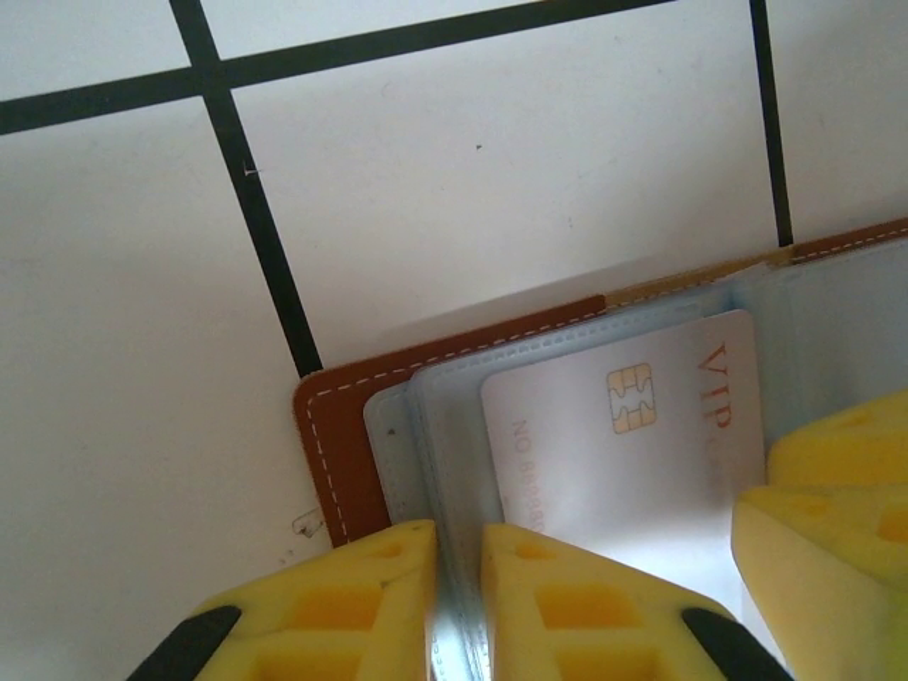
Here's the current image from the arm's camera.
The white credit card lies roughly 3.4 centimetres from the fingertips.
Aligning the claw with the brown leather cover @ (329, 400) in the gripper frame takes 2.1 centimetres left and 2.4 centimetres up.
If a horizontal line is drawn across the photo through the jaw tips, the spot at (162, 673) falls below it.
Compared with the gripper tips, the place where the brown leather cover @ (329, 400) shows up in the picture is higher.
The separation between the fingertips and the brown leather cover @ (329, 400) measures 3.3 centimetres.
